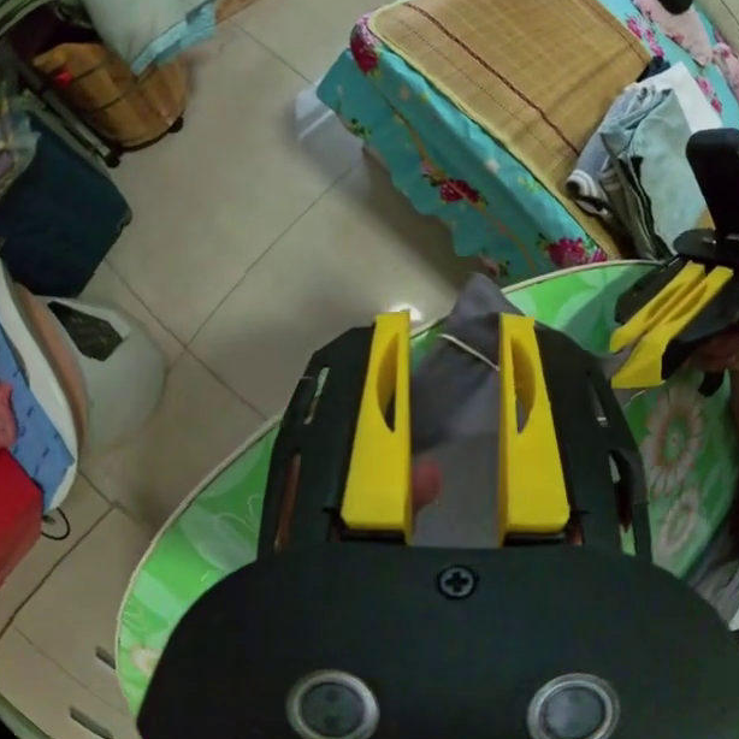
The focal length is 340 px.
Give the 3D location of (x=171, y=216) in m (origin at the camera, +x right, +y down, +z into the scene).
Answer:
(-0.712, -0.493, 1.010)

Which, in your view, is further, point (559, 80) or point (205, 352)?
point (205, 352)

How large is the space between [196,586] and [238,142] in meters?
1.28

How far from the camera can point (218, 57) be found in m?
0.94

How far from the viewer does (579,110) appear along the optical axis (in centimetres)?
54.2

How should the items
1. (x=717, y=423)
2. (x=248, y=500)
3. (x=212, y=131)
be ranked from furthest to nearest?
1. (x=212, y=131)
2. (x=717, y=423)
3. (x=248, y=500)

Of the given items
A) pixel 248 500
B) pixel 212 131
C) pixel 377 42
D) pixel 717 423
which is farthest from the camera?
pixel 212 131

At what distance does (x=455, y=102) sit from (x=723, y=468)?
30.85 inches

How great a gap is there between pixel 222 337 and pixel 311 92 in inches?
37.31

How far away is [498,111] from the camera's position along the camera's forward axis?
0.52 meters

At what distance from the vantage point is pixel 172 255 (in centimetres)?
102.7

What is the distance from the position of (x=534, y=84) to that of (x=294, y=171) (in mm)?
815

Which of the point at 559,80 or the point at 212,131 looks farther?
the point at 212,131

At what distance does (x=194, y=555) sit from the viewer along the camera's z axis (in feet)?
0.64

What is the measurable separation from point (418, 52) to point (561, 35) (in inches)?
18.75

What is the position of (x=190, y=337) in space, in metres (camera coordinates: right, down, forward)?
(-0.600, -0.089, 1.067)

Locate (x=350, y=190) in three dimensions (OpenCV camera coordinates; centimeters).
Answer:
(-8.4, -60.2, 106.1)

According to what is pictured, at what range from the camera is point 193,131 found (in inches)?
38.43

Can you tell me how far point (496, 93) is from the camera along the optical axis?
0.52m

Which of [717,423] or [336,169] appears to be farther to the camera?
[336,169]

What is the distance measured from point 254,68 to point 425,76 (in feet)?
3.12

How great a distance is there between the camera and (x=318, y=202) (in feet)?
3.46

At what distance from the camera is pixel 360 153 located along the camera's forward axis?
3.441ft
